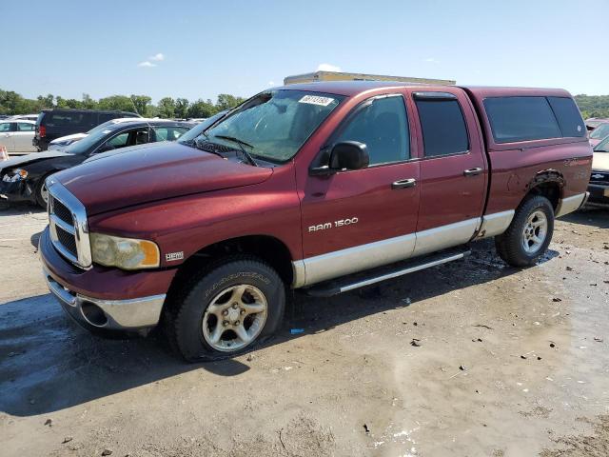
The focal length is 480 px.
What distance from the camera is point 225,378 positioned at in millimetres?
3279

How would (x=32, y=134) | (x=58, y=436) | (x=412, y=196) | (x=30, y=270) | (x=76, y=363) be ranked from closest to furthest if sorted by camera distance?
(x=58, y=436) < (x=76, y=363) < (x=412, y=196) < (x=30, y=270) < (x=32, y=134)

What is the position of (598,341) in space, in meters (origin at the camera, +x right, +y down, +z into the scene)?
(2.45, 0.94, 4.03)

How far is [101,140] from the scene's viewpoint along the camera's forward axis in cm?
788

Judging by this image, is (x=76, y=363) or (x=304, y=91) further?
(x=304, y=91)

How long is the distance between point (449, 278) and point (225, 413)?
3258 mm

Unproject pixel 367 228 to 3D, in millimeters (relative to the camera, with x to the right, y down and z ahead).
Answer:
(514, 4, 3910)

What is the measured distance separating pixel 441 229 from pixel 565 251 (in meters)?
2.98

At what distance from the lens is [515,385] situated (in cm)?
335

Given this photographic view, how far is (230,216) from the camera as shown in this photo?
3205mm

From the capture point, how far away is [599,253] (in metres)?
6.38

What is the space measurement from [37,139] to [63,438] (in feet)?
46.6

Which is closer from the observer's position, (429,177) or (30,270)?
(429,177)

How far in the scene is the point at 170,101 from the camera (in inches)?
2559

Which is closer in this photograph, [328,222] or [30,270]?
[328,222]

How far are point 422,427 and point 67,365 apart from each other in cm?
242

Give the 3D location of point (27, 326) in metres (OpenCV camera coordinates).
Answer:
(-2.26, 0.79, 3.92)

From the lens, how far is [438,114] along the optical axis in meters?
4.45

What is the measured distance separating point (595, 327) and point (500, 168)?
5.60 ft

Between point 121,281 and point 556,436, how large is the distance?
9.04 ft

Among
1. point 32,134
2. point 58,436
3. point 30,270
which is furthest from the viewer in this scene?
point 32,134

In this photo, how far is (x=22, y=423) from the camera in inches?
109

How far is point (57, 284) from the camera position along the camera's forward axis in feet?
10.9
